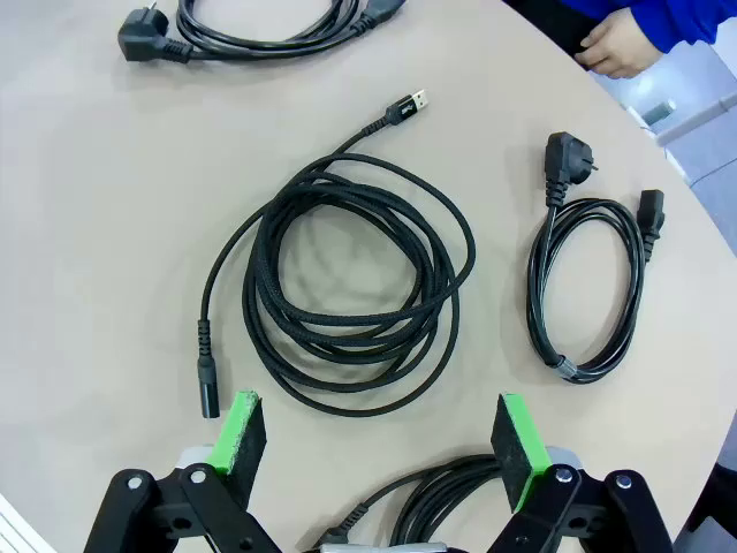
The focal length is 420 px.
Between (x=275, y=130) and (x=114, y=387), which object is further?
(x=275, y=130)

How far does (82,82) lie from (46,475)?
290mm

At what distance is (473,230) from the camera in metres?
0.277

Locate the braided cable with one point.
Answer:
(346, 307)

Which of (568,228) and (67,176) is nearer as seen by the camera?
(67,176)

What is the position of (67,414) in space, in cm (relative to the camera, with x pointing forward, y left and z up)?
(21.5, 20.0, -8.5)

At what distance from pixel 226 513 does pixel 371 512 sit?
0.641 feet

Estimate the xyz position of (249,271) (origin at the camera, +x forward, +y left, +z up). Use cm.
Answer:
(24.3, 7.3, 0.8)

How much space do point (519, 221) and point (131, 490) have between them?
0.913ft

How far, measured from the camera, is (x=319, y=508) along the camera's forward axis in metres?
0.238

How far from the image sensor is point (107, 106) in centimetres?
24.3

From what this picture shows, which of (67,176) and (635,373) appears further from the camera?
(635,373)

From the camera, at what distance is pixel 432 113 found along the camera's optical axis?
0.284 metres

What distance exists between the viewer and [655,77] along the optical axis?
1.482 meters

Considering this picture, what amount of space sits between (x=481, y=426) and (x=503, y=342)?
0.192ft

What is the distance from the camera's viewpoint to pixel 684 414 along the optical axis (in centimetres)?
29.8

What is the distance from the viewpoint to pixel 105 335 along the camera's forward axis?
22.7 centimetres

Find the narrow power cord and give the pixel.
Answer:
(589, 288)

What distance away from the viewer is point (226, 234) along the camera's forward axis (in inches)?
9.78
